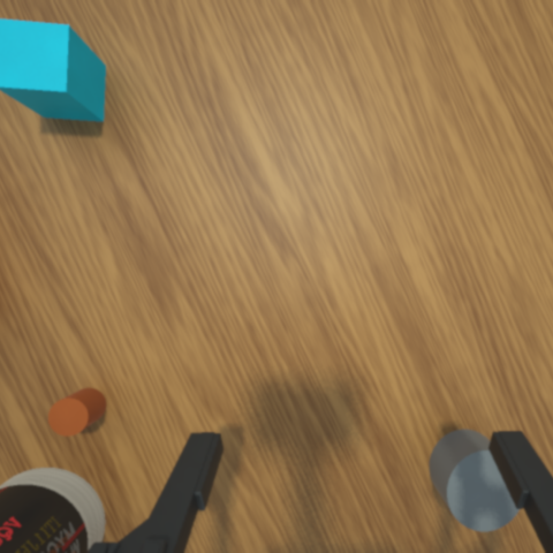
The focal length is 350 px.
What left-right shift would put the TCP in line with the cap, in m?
left 0.133
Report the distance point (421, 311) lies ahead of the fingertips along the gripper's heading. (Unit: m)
0.073
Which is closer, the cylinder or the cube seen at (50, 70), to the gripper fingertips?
cylinder
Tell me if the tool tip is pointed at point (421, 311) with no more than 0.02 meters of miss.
nope
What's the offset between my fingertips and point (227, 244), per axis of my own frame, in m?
left 0.066, up 0.054, forward 0.081
